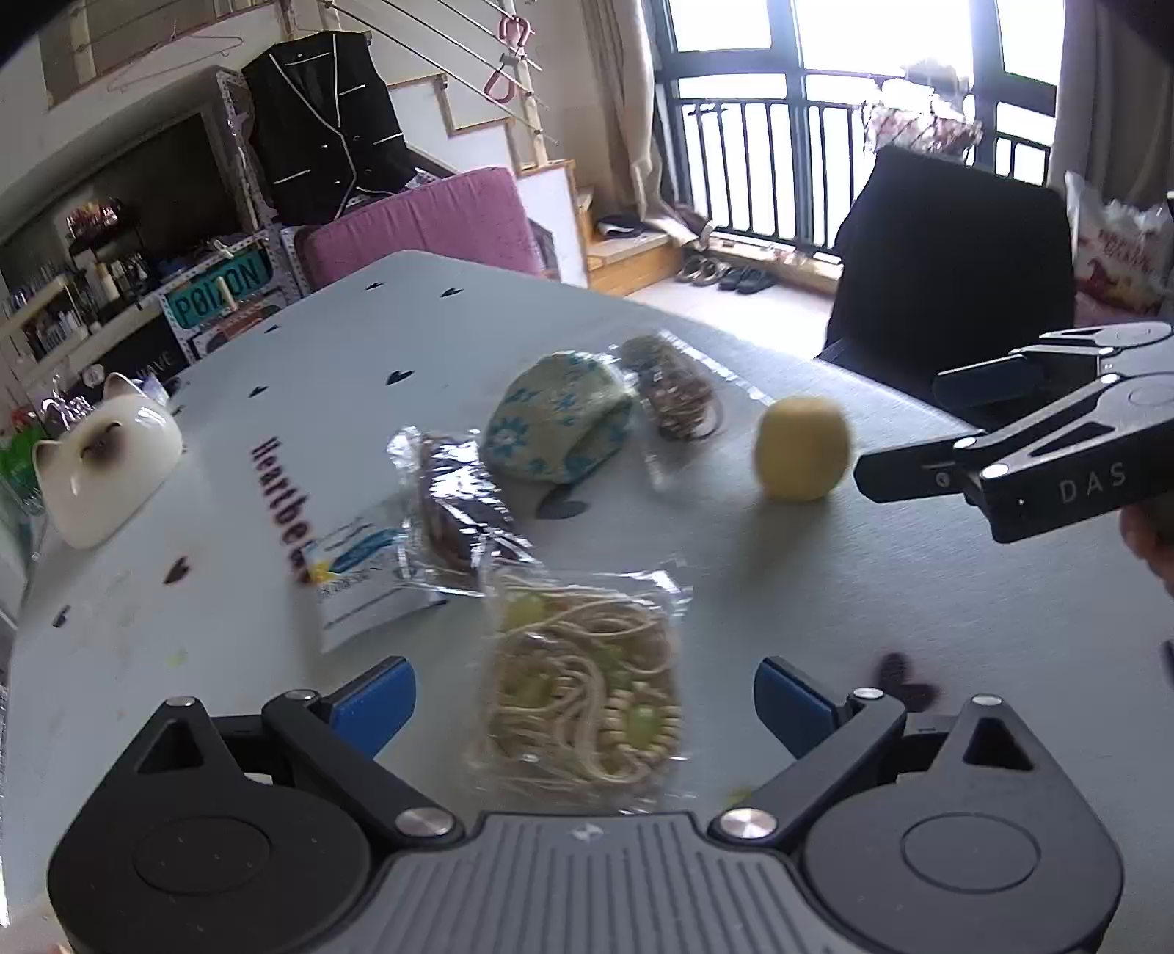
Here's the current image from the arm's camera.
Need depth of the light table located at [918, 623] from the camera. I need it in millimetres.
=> That's 202 mm.
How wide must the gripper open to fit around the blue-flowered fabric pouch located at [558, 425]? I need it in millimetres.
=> It's about 98 mm across.
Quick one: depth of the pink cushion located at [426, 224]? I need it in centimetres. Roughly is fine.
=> Roughly 148 cm.
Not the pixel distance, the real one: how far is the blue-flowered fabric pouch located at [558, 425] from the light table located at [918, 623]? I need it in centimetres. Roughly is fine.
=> I'd say 21 cm.
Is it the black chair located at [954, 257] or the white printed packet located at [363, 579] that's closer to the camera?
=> The nearer one is the white printed packet.
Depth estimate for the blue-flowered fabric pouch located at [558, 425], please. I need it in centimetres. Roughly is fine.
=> Its depth is about 30 cm.
